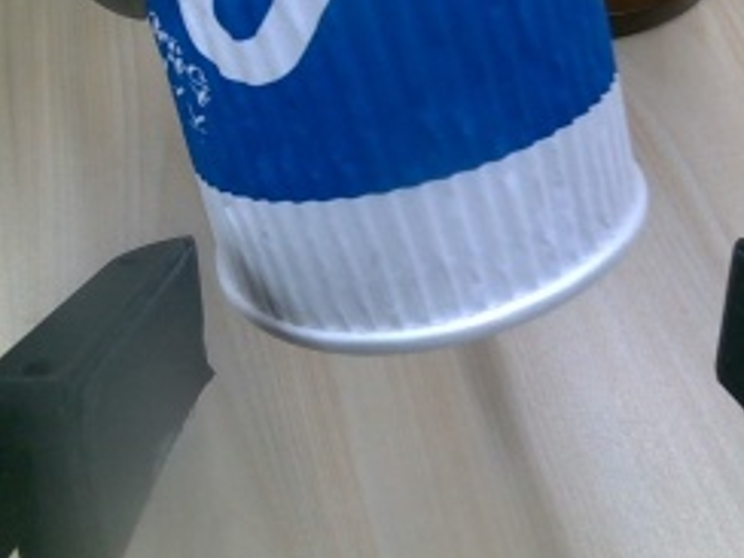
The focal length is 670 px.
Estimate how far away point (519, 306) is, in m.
0.089
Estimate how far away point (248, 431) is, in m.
0.184
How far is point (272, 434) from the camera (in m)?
0.183
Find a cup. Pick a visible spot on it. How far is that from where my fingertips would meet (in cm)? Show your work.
Where the fingertips would meet: at (454, 269), depth ~ 11.2 cm
Cup: at (376, 10), depth ~ 7.6 cm
Forward = object depth - fingertip depth = 7.6 - 11.2 = -3.6 cm
Right of the fingertips ~ -1.2 cm
Down from the fingertips ~ -3.2 cm
Straight-line distance = sqrt(forward**2 + right**2 + down**2) = sqrt((-3.6)**2 + (-1.2)**2 + (-3.2)**2) = 5.0 cm
